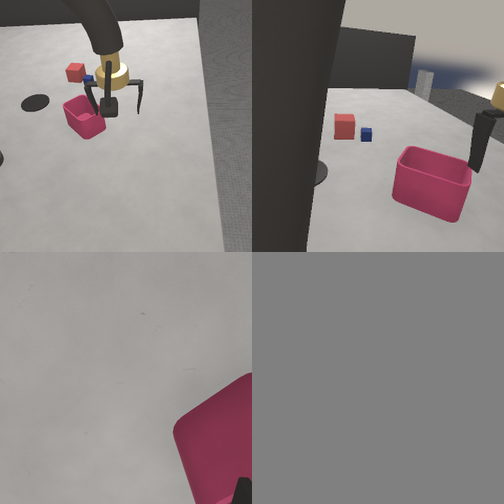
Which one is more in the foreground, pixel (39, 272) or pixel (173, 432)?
pixel (39, 272)

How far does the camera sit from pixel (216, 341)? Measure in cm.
~15.7 centimetres

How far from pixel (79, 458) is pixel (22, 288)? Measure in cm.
~12.4 centimetres

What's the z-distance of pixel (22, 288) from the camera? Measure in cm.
~13.9 centimetres

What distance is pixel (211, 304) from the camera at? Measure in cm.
~14.8 centimetres

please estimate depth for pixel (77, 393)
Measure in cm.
~16.8 centimetres

